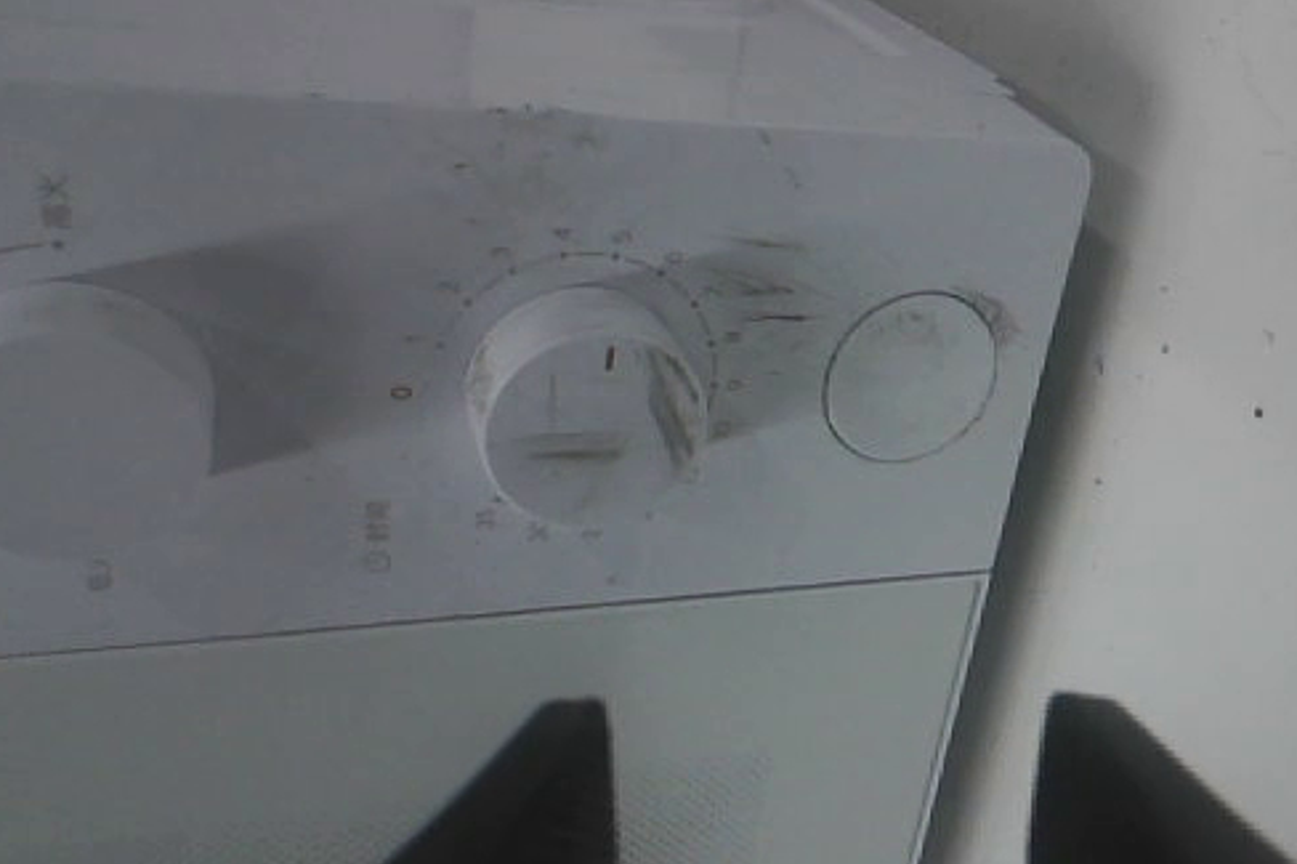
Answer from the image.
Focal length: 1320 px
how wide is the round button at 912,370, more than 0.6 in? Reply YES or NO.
YES
